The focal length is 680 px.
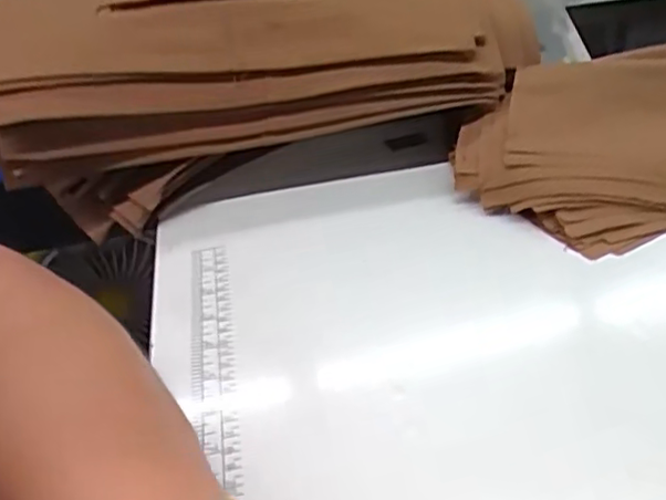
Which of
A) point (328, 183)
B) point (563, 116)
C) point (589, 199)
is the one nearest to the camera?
point (589, 199)

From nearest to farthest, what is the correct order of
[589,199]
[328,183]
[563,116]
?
1. [589,199]
2. [563,116]
3. [328,183]

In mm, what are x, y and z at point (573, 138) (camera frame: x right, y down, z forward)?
(165, -76, 455)

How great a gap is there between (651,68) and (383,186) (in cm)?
21.6

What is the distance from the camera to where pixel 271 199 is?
526mm

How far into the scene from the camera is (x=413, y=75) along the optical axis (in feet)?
1.66

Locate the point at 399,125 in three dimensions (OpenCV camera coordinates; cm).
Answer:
(5.6, -10.2, 56.4)

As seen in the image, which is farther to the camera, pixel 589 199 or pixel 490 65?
pixel 490 65

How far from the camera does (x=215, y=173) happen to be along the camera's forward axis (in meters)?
0.51

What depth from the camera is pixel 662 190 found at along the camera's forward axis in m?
0.42

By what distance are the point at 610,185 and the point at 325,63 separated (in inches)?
8.64

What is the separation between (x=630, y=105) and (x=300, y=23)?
0.796ft

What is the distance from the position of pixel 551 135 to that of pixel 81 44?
14.54 inches

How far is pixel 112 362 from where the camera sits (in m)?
0.28

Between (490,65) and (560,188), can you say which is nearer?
(560,188)

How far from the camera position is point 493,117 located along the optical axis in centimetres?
50.1

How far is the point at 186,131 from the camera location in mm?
497

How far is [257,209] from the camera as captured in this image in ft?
1.72

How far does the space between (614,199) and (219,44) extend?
11.10 inches

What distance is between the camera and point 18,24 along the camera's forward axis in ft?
1.96

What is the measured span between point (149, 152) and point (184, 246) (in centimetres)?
7.5

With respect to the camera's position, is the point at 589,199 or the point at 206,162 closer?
the point at 589,199

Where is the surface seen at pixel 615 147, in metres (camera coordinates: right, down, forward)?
(0.191, -0.070, 0.445)
